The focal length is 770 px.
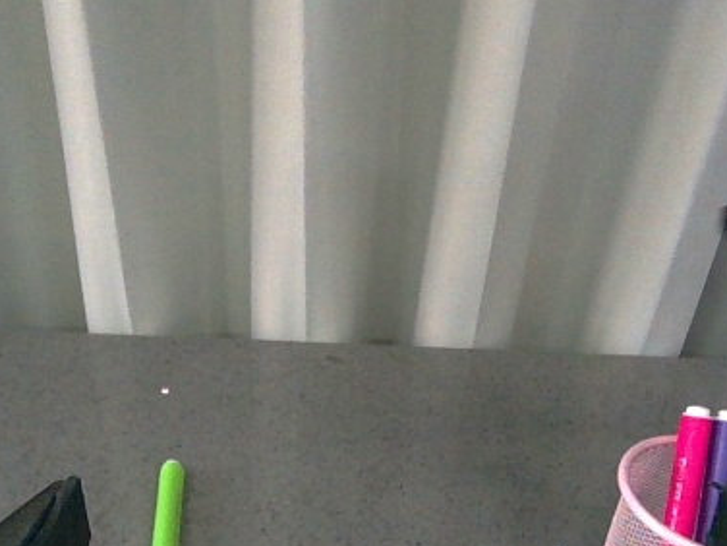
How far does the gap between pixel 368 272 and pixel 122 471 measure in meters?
0.269

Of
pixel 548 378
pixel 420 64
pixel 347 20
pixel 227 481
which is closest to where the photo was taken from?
pixel 227 481

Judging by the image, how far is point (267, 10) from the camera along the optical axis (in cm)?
55.0

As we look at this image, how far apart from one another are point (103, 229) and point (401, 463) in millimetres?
298

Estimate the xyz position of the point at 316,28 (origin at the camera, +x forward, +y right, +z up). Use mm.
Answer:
(543, -33, 166)

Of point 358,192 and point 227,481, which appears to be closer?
point 227,481

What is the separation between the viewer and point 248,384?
2.001ft

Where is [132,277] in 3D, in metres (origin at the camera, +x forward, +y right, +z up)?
(0.634, -0.192, -0.004)

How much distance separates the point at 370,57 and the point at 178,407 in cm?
29.6

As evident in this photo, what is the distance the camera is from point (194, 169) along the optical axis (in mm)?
644

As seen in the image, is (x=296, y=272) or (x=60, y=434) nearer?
(x=60, y=434)

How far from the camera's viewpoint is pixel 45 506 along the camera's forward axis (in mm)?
86

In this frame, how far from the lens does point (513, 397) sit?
0.621 metres

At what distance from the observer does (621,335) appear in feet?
2.297

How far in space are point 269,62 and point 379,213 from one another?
6.05 inches

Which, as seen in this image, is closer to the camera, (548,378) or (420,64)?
(420,64)

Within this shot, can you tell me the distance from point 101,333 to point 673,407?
0.486 metres

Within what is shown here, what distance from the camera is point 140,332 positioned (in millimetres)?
664

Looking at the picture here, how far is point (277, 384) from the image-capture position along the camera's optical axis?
2.012ft

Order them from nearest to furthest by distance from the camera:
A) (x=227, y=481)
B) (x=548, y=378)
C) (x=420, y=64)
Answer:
(x=227, y=481)
(x=420, y=64)
(x=548, y=378)

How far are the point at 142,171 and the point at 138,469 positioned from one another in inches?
9.23

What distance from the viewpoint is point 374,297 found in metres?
0.684

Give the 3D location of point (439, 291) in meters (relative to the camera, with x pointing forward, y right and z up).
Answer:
(0.663, 0.064, -0.016)
